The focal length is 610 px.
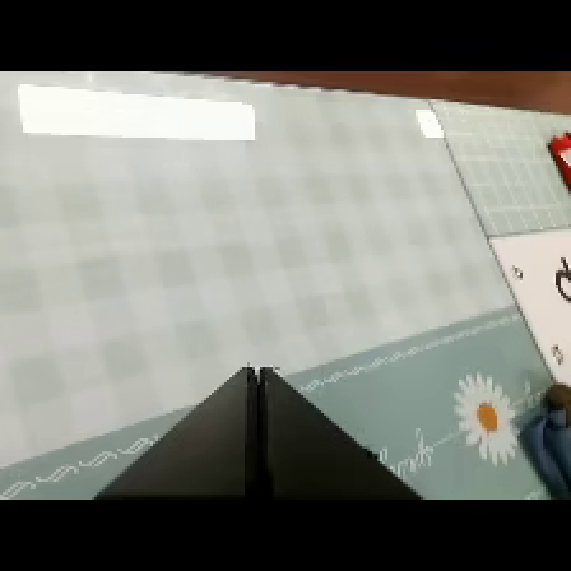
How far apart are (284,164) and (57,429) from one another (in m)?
0.410

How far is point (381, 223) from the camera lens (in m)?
0.804

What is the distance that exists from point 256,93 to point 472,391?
1.530 feet

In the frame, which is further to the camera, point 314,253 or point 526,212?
point 526,212

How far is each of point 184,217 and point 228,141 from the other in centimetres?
12.5

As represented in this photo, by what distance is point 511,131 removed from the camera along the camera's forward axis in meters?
1.101

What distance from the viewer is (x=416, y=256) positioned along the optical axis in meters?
0.822

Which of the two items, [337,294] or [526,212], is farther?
[526,212]

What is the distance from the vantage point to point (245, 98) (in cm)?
73.9

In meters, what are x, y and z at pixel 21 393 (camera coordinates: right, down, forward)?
(-0.193, 0.078, 0.483)

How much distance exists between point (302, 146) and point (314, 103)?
0.269 feet

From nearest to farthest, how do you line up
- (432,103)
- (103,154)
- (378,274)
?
(103,154), (378,274), (432,103)

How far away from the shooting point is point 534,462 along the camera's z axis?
0.804 metres

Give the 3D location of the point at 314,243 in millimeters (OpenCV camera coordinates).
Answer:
(57, -61, 723)

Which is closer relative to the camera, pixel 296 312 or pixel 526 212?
pixel 296 312

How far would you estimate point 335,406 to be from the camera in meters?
0.655

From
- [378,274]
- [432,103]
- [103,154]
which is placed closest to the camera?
[103,154]

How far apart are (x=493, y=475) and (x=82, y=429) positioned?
508 millimetres

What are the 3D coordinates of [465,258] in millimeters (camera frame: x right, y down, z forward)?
(287, -53, 882)

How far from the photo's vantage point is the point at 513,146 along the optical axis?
108.8 centimetres

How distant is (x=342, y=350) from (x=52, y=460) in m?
0.336

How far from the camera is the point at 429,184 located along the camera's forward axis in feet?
2.947

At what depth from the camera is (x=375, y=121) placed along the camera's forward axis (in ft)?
2.877
